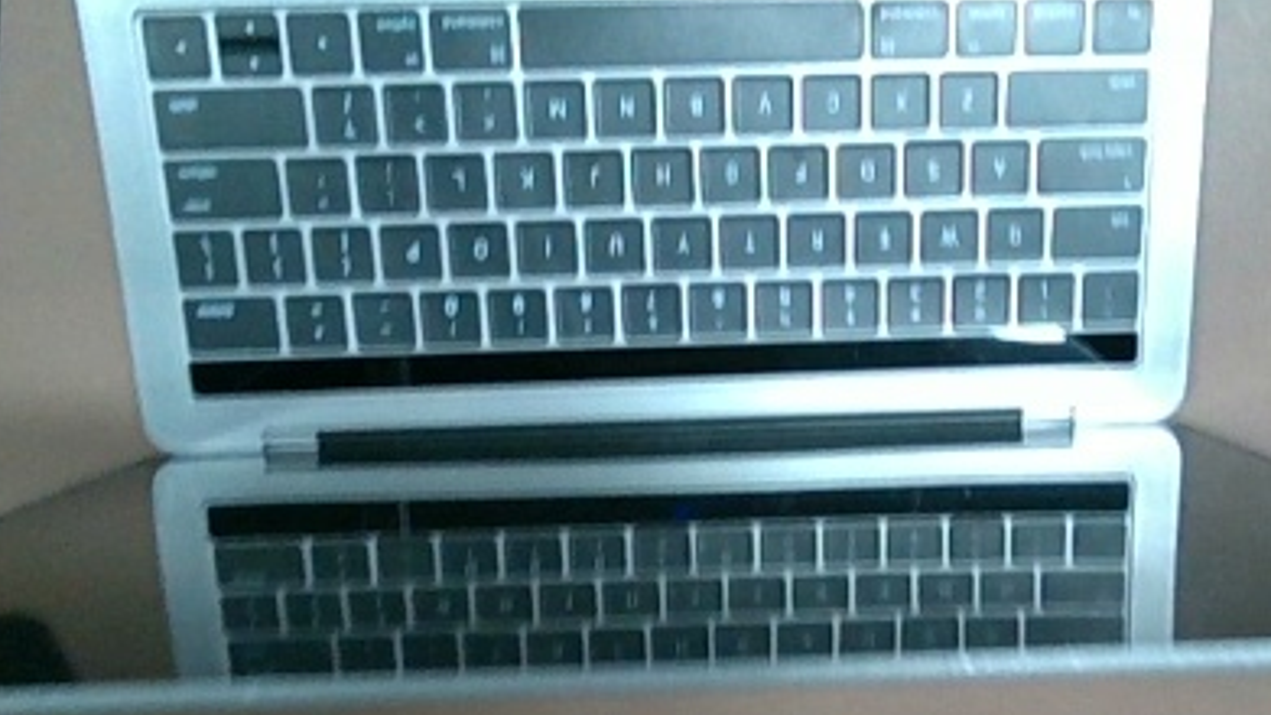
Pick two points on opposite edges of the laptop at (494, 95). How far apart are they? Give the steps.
Physical size ≈ 30.3 cm
Opposite edges: (92, 95), (1204, 95)
Size in pixels = 1204 - 92 = 1112 px
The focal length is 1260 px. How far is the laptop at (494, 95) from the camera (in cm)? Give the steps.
Depth = focal length * physical size / size in pixels = 1260 * 30.3 / 1112 = 34.3 cm
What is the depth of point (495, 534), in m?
0.335
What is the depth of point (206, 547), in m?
0.321
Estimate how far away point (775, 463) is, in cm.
36.6
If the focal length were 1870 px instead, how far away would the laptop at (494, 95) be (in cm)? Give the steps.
Depth = focal length * physical size / size in pixels = 1870 * 30.3 / 1112 = 51.0 cm
